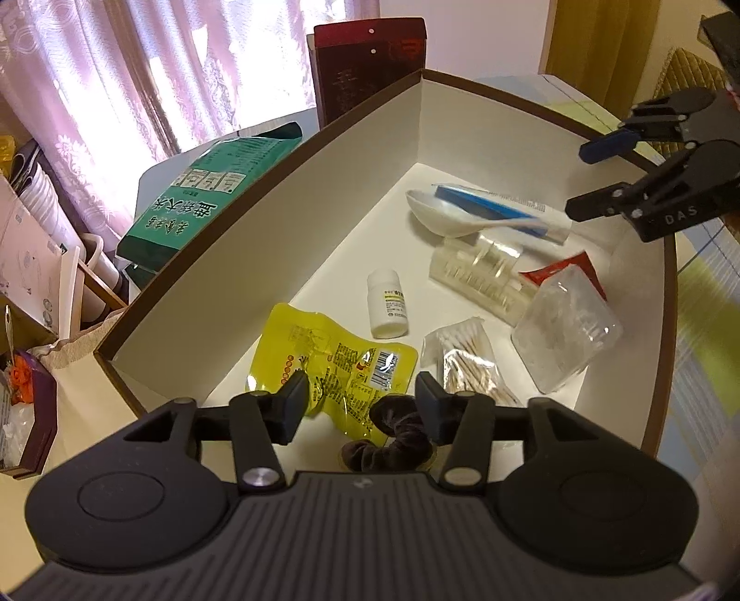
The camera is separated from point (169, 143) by 1063 mm.
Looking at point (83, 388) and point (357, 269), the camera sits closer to point (357, 269).
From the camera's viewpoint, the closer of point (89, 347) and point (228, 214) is point (228, 214).
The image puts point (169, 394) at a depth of 185 mm.
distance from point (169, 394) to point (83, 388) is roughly 574 mm
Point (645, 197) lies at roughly 151 mm from the camera.
